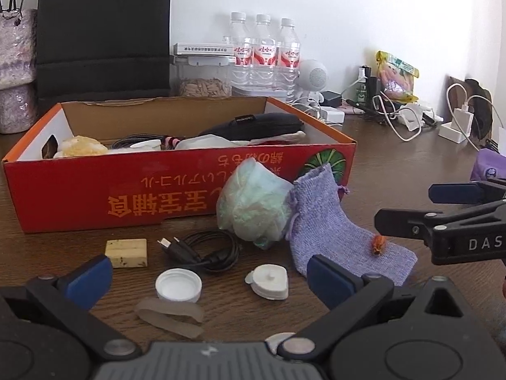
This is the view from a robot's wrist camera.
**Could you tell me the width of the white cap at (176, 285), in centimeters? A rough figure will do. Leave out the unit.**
3

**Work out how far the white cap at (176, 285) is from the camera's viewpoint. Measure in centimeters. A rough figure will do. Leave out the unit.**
19

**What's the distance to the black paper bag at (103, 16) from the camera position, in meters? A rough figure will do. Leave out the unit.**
0.47

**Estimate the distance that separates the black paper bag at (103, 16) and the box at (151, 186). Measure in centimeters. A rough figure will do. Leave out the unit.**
40

